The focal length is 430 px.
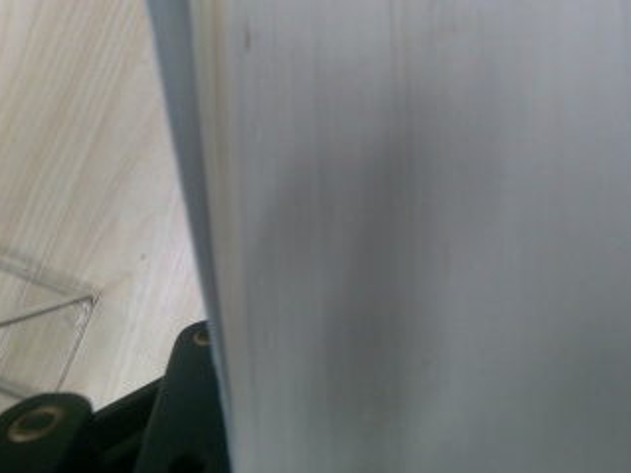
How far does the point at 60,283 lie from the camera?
0.925 ft

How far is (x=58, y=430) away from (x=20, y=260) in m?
0.271

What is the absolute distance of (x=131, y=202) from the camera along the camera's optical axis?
28.3 cm

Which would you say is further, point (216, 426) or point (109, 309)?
point (109, 309)

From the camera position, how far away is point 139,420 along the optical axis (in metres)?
0.072

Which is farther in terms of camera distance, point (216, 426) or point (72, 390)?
point (72, 390)

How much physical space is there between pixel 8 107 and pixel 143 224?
0.116m

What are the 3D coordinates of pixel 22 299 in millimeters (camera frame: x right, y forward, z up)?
(-192, 281, -42)

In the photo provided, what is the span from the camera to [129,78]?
0.927 feet

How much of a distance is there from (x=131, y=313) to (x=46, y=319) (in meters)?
0.056

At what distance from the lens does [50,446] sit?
0.058 meters

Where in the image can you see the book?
(434, 238)

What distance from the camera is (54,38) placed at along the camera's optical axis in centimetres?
28.1

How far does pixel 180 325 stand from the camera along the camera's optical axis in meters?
0.285

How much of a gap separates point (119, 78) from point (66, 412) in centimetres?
27.0

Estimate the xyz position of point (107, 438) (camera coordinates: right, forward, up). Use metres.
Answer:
(-0.034, 0.069, -0.033)

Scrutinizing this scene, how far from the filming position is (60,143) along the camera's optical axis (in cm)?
28.1
